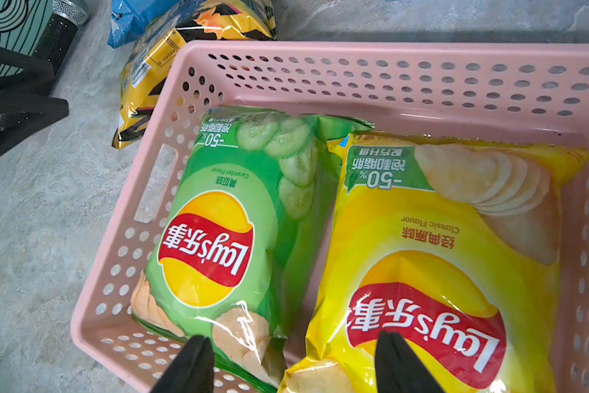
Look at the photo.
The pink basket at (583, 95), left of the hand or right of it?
It's right for the pink basket at (583, 95).

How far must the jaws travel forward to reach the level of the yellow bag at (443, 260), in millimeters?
Something like 79mm.

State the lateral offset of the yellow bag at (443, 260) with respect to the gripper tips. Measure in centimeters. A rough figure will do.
That's 8cm to the right.

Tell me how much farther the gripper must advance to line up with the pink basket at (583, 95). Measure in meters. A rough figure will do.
Roughly 0.14m.

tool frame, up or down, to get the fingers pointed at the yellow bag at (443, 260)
Shift down.

